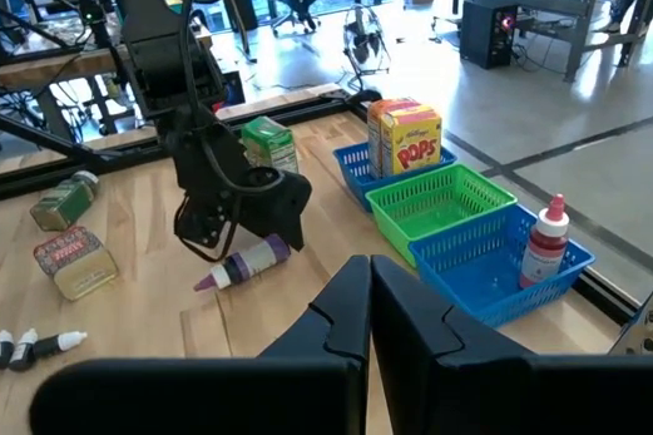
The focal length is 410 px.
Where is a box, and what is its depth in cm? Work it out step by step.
Location: (412, 123)
Edge pixels: (410, 108), (412, 168)
Size in the image = √((412 - 410)² + (168 - 108)²) = 60 px
Physical size ≈ 8.0 cm
Depth = focal length × physical size / size in the image = 410 × 8.0 / 60 = 54.7 cm
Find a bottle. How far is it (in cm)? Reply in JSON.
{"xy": [547, 245], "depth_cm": 39.4}
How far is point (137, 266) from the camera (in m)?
0.532
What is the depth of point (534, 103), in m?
2.794
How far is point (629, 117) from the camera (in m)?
2.518
